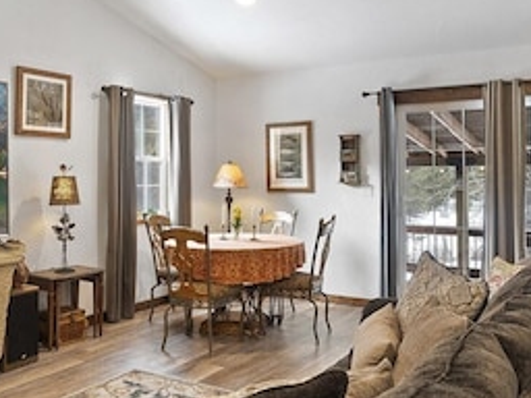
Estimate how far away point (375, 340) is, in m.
2.041
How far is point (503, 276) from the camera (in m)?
3.216
